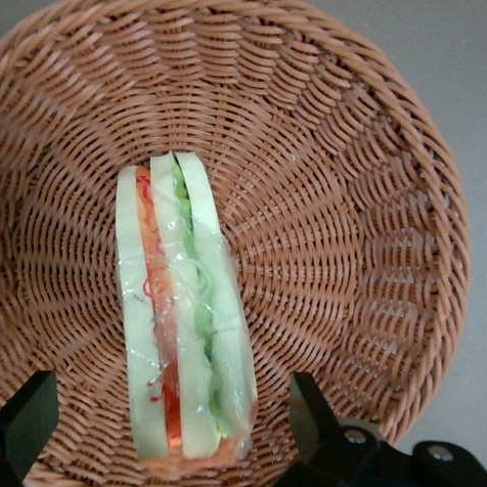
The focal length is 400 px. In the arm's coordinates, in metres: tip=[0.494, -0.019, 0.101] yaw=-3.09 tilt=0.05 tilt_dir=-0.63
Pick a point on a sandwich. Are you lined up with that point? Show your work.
Sandwich: pixel (177, 326)
Where the gripper would land: (176, 377)
Offset right in the image ~ 0.001 m
Offset up in the image ~ 0.023 m
Image right, in the arm's axes = (cos(yaw), sin(yaw)) = (cos(-3.09), sin(-3.09)) = (-0.999, -0.052)
Image up, in the arm's axes = (-sin(yaw), cos(yaw)) = (0.052, -0.999)
Move = offset right * image right + offset up * image up = 0.001 * (-0.999, -0.052) + 0.023 * (0.052, -0.999) = (0.000, -0.023) m
Target = tip + move = (0.494, -0.019) + (0.000, -0.023) = (0.494, -0.042) m
Length of the move = sqrt(0.000**2 + (-0.023)**2) = 0.023 m
Lined up (within 0.02 m)? 0.023 >= 0.02, so no
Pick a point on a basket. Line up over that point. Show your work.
Basket: pixel (347, 205)
Where the gripper would land: (176, 377)
Offset right in the image ~ 0.094 m
Offset up in the image ~ 0.068 m
Image right, in the arm's axes = (cos(yaw), sin(yaw)) = (cos(-3.09), sin(-3.09)) = (-0.999, -0.052)
Image up, in the arm's axes = (-sin(yaw), cos(yaw)) = (0.052, -0.999)
Move = offset right * image right + offset up * image up = 0.094 * (-0.999, -0.052) + 0.068 * (0.052, -0.999) = (-0.090, -0.073) m
Target = tip + move = (0.494, -0.019) + (-0.090, -0.073) = (0.404, -0.092) m
Length of the move = sqrt((-0.090)**2 + (-0.073)**2) = 0.116 m
Already lined up (within 0.02 m)? 0.116 >= 0.02, so no
